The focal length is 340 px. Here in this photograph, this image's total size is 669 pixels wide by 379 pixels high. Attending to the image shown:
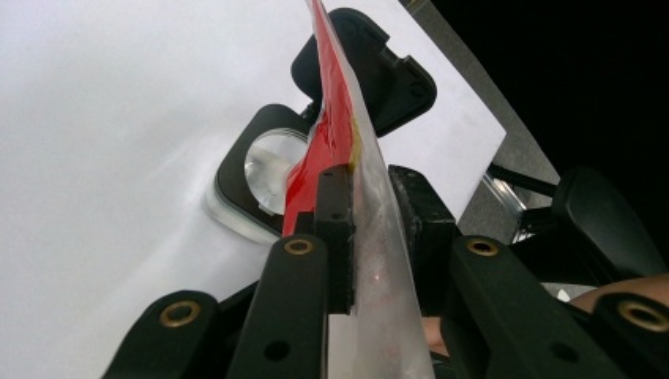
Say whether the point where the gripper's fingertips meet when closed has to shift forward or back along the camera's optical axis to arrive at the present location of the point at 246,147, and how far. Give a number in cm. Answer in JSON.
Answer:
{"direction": "forward", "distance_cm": 9.4}

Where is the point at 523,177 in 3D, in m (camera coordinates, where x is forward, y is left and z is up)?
(1.308, -0.723, 0.047)

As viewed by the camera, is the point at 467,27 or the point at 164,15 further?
the point at 467,27

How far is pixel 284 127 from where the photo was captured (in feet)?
0.718

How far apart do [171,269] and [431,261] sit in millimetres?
222

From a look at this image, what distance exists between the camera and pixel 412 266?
0.273 ft

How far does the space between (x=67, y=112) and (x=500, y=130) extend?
452 millimetres

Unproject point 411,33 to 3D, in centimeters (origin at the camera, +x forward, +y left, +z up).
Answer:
(39.9, -8.9, 18.2)

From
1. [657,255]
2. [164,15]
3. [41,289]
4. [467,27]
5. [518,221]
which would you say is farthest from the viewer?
[518,221]

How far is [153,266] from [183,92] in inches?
5.37

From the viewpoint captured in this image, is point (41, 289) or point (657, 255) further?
point (657, 255)

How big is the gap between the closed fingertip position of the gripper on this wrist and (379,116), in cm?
10.2

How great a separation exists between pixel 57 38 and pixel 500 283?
0.313m

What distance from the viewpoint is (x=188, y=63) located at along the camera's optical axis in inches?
11.01

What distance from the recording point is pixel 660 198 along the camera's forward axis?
38.87 inches

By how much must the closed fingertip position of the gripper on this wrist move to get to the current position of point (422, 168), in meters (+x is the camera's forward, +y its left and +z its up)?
(0.261, -0.085, 0.025)

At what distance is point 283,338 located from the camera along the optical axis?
0.172 feet

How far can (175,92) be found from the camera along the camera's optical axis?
271 mm

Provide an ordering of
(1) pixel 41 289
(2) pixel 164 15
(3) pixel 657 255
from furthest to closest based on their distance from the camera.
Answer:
(3) pixel 657 255
(2) pixel 164 15
(1) pixel 41 289

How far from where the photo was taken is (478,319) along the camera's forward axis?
0.209 feet

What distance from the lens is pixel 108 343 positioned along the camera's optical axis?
0.223 meters

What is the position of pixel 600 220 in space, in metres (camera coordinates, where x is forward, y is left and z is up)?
(0.347, -0.272, -0.031)

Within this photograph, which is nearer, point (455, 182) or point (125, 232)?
point (125, 232)

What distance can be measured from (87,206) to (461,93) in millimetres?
396

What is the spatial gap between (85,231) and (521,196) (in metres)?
1.530

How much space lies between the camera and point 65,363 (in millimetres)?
212

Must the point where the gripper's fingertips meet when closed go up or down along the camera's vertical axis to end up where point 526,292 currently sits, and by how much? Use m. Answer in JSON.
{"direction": "down", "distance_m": 0.017}
